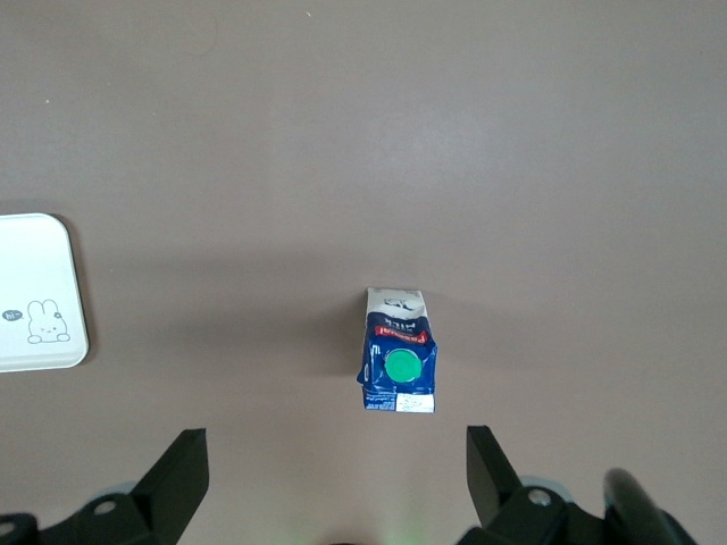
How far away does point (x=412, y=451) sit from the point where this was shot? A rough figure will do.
671 millimetres
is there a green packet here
No
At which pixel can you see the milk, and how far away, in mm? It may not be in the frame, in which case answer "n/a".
(x=399, y=365), 427 millimetres
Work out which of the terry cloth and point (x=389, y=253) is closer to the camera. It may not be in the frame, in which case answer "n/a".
n/a
